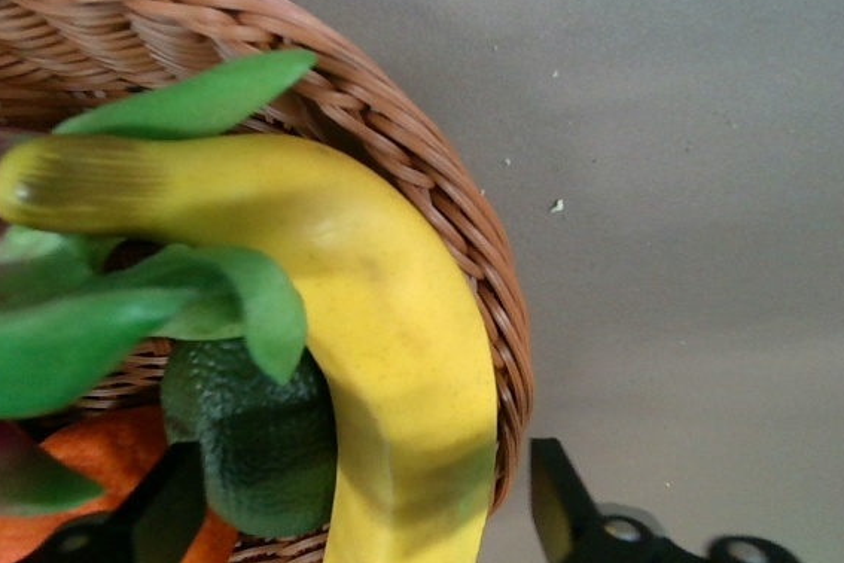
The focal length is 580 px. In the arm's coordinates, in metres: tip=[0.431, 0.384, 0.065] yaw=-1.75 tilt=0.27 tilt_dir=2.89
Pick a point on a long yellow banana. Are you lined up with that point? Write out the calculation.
Long yellow banana: pixel (396, 329)
Where the gripper would land: (367, 453)
Error right in the image: about 0.009 m
Error up in the image: about 0.058 m
Image right, in the arm's axes = (cos(yaw), sin(yaw)) = (cos(-1.75), sin(-1.75)) = (-0.178, -0.984)
Image up, in the arm's axes = (-sin(yaw), cos(yaw)) = (0.984, -0.178)
Move = error right * image right + error up * image up = 0.009 * (-0.178, -0.984) + 0.058 * (0.984, -0.178) = (0.055, -0.019) m
New position = tip + move = (0.431, 0.384) + (0.055, -0.019) = (0.486, 0.365) m
Length of the move = sqrt(0.055^2 + (-0.019)^2) = 0.058 m
Lined up (within 0.02 m)? 0.058 >= 0.02, so no
